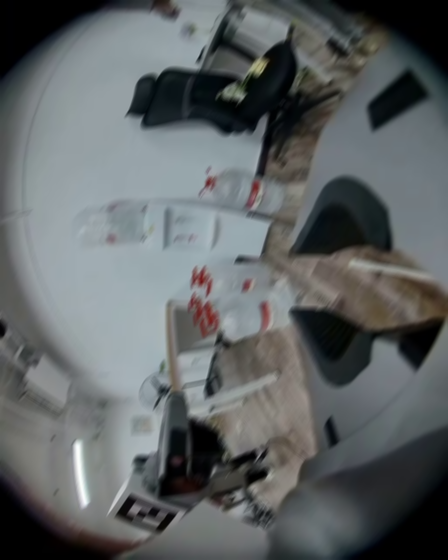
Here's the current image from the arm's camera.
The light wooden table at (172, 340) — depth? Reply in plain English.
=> It's roughly 91.2 cm from the lens.
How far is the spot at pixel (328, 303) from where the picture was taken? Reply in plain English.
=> It's 54.3 cm away.
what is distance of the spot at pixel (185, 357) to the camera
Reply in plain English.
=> The spot at pixel (185, 357) sits about 185.8 cm away.
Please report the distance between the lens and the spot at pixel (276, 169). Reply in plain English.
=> I'd say 78.7 cm.
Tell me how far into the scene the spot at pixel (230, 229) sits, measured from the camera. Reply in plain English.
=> I'd say 82.1 cm.
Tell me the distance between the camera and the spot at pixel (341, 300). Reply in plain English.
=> The camera is 48.3 cm from the spot at pixel (341, 300).
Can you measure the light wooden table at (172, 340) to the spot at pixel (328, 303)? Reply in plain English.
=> Best guess: 103.9 cm.
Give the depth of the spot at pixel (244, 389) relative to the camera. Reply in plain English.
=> Approximately 71.0 cm.
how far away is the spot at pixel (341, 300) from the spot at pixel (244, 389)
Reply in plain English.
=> Looks like 76.8 cm.
